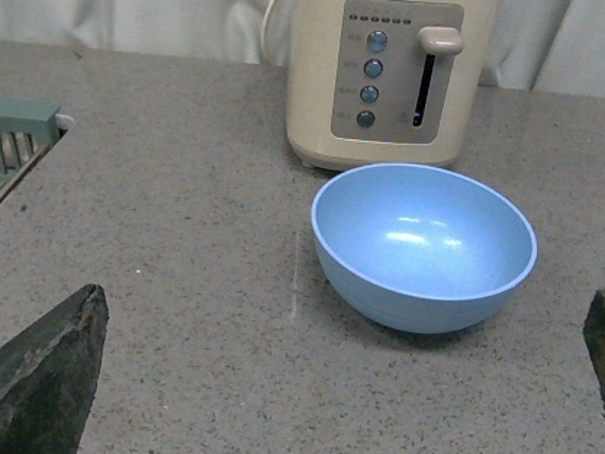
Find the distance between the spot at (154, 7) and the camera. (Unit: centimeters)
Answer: 68.1cm
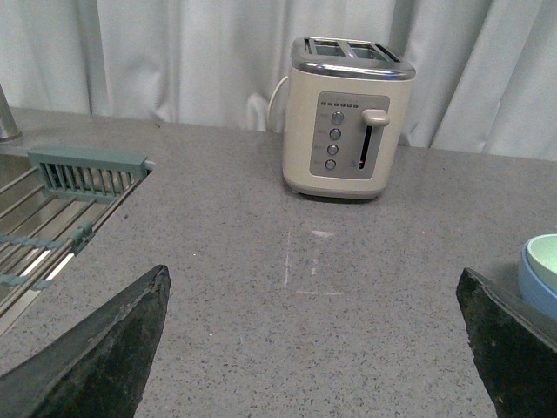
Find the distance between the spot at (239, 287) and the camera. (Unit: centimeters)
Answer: 35.2cm
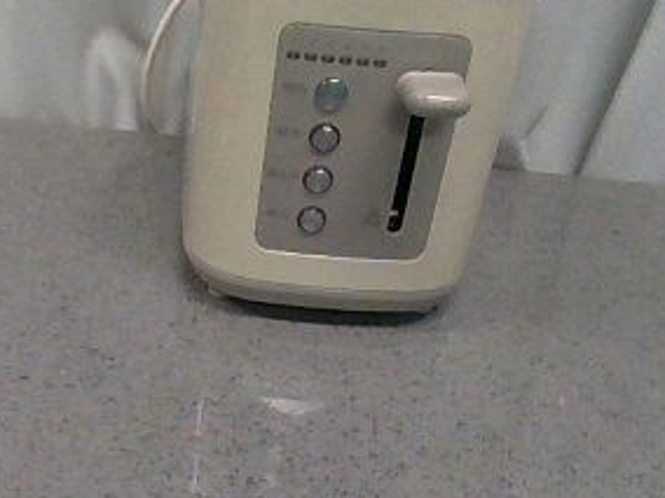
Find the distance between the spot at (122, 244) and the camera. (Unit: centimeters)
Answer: 56.0cm
